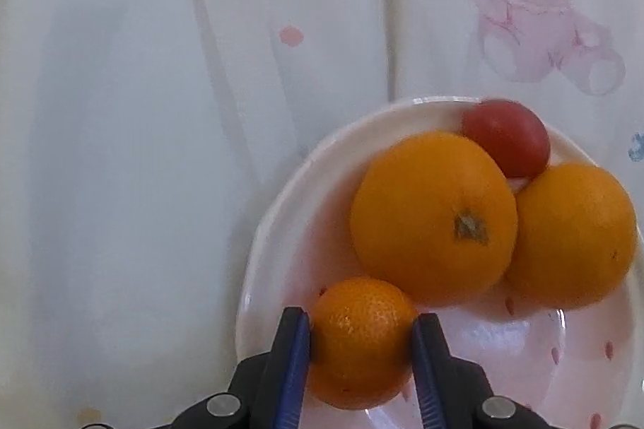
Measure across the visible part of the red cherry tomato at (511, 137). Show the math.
Real size ~ 3.8 cm
Endpoints: (475, 103), (545, 168)
Size in pixels = sqrt((545 - 475)**2 + (168 - 103)**2) = 96 px
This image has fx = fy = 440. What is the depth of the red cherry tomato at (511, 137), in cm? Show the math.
Distance from the camera = focal length * real size / size in pixels = 440 * 3.8 / 96 = 17.4 cm
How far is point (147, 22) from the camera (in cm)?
15.8
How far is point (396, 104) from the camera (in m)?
0.168
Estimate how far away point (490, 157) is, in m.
0.149
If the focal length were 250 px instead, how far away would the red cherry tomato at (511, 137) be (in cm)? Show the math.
Distance from the camera = focal length * real size / size in pixels = 250 * 3.8 / 96 = 9.9 cm
